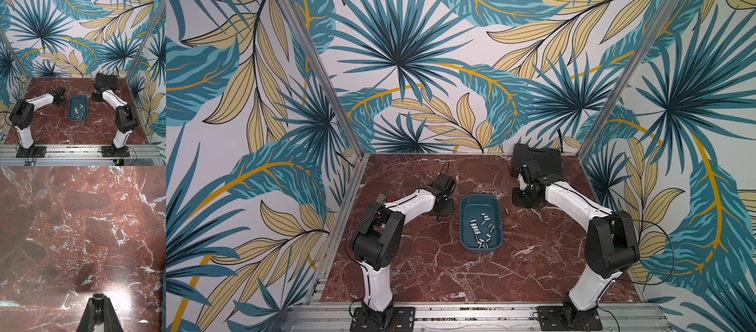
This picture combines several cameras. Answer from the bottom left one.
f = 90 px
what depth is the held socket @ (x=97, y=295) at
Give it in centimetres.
around 8.8 cm
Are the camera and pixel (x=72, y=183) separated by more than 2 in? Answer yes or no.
yes
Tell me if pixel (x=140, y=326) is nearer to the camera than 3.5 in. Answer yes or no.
no
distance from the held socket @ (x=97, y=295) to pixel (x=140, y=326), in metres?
around 0.089 m
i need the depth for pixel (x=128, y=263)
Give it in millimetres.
around 109 mm
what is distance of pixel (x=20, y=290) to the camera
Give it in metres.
around 0.126 m
